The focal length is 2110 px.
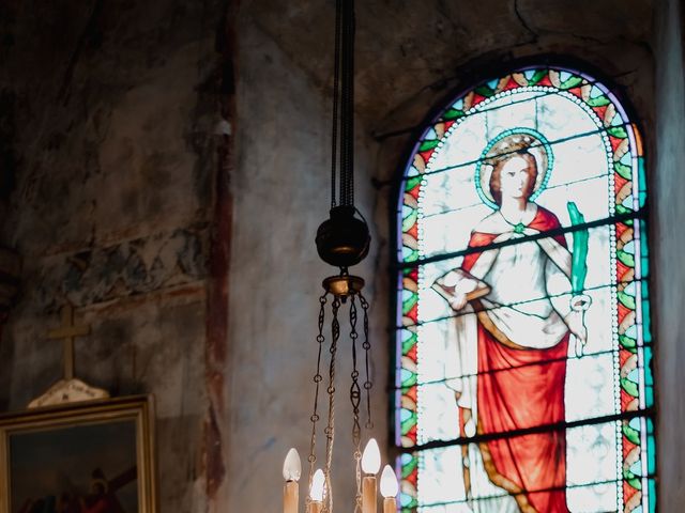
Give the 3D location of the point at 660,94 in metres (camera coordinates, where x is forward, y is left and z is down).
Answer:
(9.66, -1.46, -0.74)

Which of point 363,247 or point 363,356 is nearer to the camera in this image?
point 363,247

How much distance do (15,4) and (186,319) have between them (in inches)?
92.8

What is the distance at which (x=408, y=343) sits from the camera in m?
10.4

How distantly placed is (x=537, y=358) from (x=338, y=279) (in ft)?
7.16

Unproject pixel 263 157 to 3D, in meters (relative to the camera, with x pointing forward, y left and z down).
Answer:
(10.23, 0.38, -0.48)

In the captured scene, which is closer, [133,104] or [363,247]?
[363,247]

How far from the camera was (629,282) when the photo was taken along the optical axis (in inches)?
382

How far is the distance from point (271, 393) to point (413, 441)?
2.74ft

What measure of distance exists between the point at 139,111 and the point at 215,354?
4.95 feet

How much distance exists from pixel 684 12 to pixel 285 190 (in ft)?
7.96

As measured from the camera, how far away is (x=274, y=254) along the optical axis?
10081 millimetres

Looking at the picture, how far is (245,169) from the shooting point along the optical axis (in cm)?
1009

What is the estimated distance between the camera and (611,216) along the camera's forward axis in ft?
32.6

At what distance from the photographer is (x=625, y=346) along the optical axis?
9559 millimetres

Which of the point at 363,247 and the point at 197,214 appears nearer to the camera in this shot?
the point at 363,247

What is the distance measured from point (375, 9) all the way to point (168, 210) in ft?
4.73

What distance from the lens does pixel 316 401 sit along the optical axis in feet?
30.2

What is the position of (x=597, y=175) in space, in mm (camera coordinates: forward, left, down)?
(10157, -1227, -388)

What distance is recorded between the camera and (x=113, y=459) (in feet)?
31.8

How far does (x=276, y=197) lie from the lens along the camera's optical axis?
10213mm
